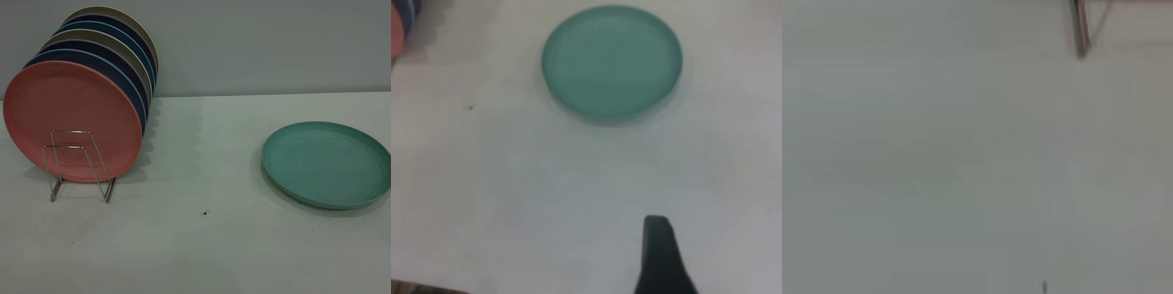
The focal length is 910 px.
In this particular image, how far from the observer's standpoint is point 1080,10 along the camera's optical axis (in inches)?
21.85

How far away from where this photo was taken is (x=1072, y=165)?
0.52 metres

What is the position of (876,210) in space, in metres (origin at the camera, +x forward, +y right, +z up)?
(0.498, -0.055, -0.035)

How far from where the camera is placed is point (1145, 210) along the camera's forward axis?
0.51m

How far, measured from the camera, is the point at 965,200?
0.50 metres

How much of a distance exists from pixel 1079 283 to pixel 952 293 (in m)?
0.07

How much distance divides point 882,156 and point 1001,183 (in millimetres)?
68

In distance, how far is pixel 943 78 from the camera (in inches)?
21.02

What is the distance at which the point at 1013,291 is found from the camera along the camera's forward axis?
0.48 metres

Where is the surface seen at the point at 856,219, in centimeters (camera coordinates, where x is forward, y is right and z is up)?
(49.5, -6.6, -4.0)

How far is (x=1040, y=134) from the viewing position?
0.52 m

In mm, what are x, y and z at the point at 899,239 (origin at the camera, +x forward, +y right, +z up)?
(491, -42, -50)

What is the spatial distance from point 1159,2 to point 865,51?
0.18 m

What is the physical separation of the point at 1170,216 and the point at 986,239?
10.0 centimetres

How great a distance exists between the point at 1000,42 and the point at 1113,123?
0.269 ft

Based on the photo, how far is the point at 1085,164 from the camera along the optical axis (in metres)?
0.52

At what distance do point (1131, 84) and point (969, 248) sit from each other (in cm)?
13.7

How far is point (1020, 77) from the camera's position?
53.7 cm
